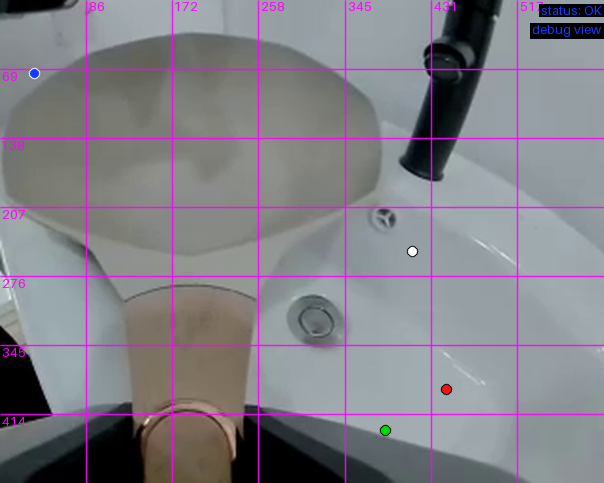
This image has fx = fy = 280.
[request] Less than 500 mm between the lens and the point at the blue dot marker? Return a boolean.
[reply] True
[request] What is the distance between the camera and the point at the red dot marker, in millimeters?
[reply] 234
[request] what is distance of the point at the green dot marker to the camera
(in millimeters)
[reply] 206
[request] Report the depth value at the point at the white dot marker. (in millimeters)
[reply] 274
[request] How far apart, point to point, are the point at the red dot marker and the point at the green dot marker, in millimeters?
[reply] 67
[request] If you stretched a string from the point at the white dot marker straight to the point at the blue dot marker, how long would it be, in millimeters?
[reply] 473
